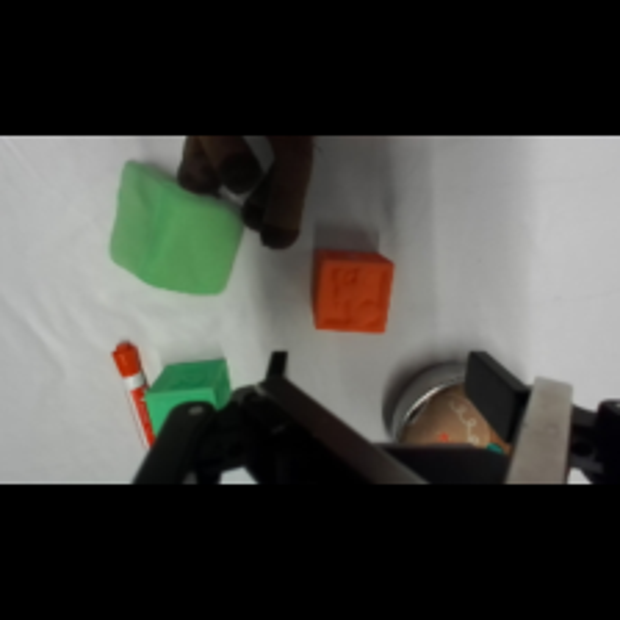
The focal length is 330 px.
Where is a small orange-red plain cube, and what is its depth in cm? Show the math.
Position in the image: (352, 289)
Endpoints: (314, 292), (388, 292)
Apparent size = 388 - 314 = 74 px
True size ~ 5.6 cm
Depth = focal length * true size / apparent size = 330 * 5.6 / 74 = 25.0 cm
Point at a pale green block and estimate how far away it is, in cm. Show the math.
Position in the image: (170, 236)
Endpoints: (117, 215), (233, 253)
Apparent size = sqrt((233 - 117)**2 + (253 - 215)**2) = 122 px
True size ~ 9.0 cm
Depth = focal length * true size / apparent size = 330 * 9.0 / 122 = 24.3 cm
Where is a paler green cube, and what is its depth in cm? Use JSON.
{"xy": [200, 383], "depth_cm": 27.9}
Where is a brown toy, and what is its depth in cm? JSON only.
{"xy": [275, 203], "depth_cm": 23.0}
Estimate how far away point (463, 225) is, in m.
0.286
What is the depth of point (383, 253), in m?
0.291
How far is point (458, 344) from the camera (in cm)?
31.9
